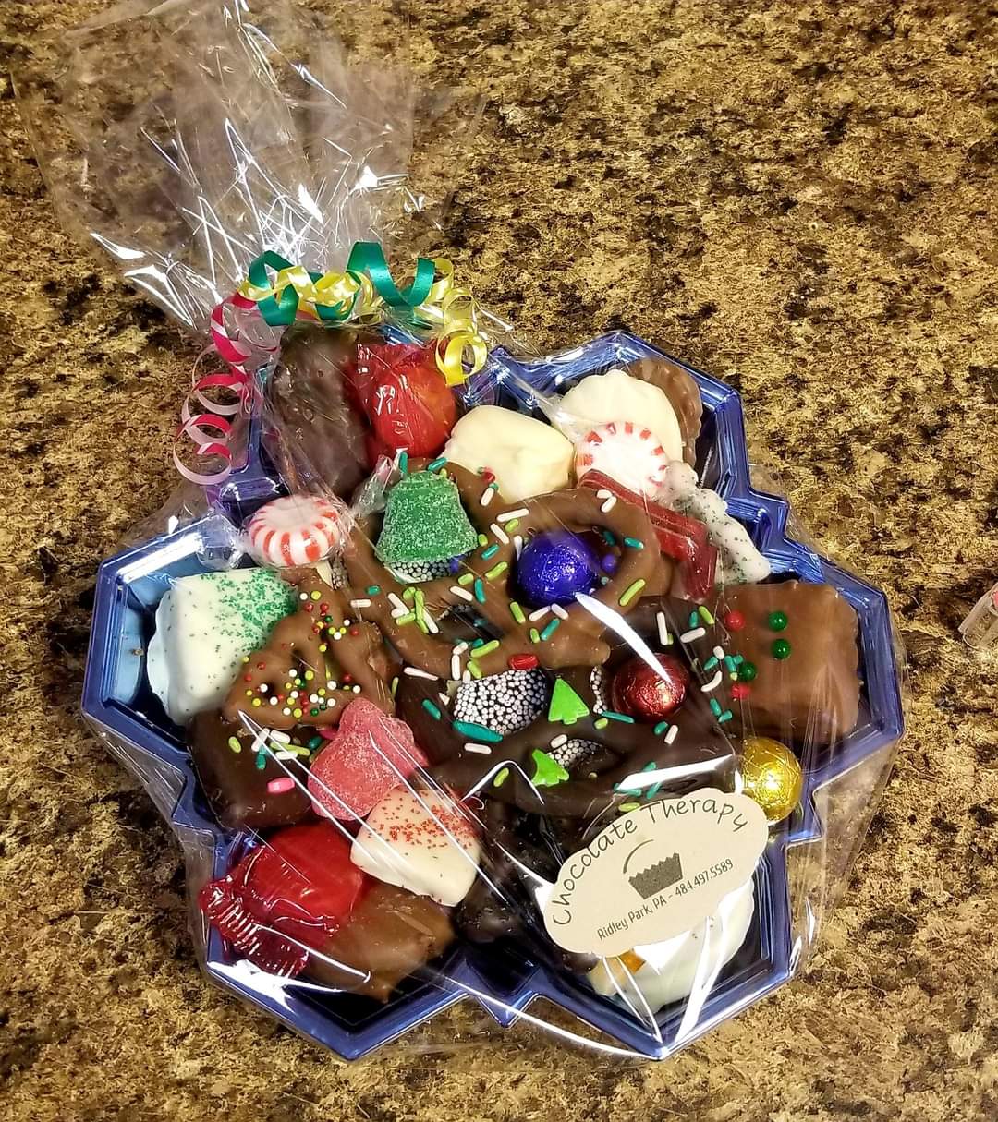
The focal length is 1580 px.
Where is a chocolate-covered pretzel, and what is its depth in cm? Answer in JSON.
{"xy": [544, 736], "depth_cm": 37.8}
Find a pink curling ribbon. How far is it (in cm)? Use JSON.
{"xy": [211, 412], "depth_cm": 47.1}
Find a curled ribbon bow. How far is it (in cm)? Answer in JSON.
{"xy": [330, 307], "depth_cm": 41.7}
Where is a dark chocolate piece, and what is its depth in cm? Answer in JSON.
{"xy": [318, 411], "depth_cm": 41.2}
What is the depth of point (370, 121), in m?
0.47
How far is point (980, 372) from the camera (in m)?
0.53
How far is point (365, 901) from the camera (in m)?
0.38
